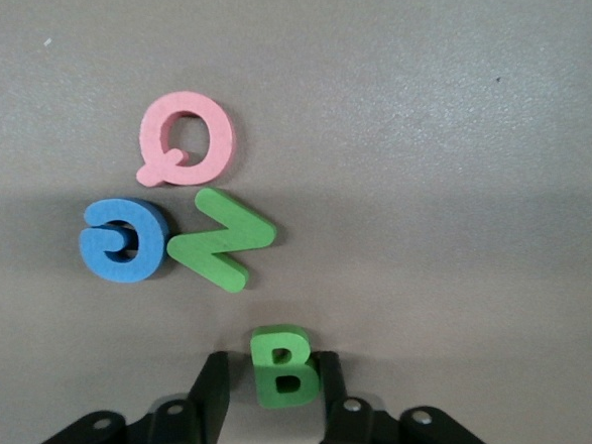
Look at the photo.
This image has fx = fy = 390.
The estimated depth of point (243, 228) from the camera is 5.5 in.
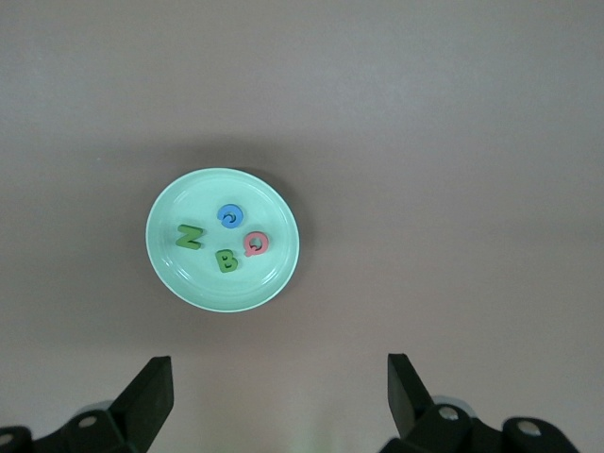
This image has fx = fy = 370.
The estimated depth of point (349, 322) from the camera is 21.1 in.
